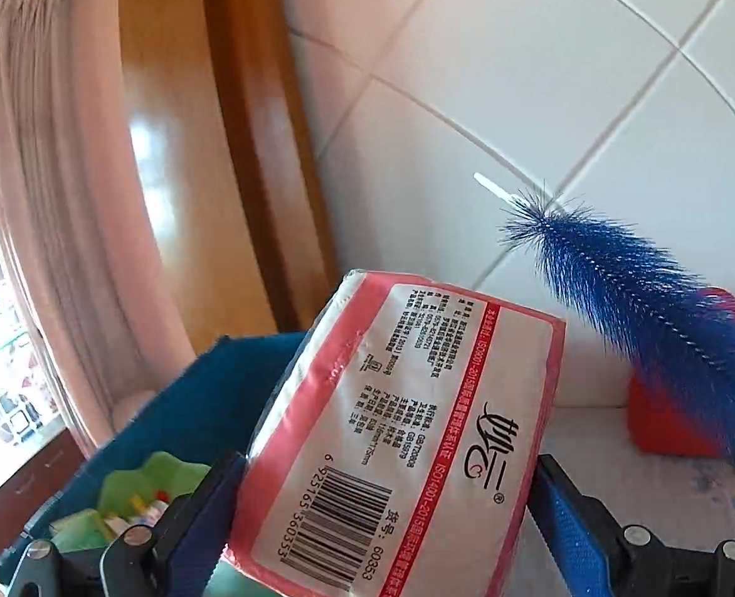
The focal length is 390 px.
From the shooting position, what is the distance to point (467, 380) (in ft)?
0.359

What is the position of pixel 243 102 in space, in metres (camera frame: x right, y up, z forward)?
(-0.242, 0.388, 0.657)

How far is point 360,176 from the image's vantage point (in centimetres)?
74.2

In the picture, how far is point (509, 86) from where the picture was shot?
579mm

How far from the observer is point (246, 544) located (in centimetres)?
8.4

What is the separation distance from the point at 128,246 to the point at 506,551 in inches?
52.53

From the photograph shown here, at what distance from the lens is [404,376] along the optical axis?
4.40 inches

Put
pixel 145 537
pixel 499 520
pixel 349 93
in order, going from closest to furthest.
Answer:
pixel 145 537 → pixel 499 520 → pixel 349 93

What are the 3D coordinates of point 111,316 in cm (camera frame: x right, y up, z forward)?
(-92.2, -3.6, 117.0)

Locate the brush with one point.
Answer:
[668, 328]

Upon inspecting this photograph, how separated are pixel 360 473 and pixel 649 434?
26.30 inches

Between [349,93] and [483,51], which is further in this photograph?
[349,93]

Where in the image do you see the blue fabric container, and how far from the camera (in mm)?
(185, 416), 503 mm

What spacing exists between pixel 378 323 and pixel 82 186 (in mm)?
1438

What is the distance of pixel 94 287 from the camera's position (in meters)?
1.108

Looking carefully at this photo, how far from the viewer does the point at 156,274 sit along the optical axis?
1084 mm

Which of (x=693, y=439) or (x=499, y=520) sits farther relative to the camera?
(x=693, y=439)

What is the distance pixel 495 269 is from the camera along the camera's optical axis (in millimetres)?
707

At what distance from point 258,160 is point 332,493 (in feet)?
2.326
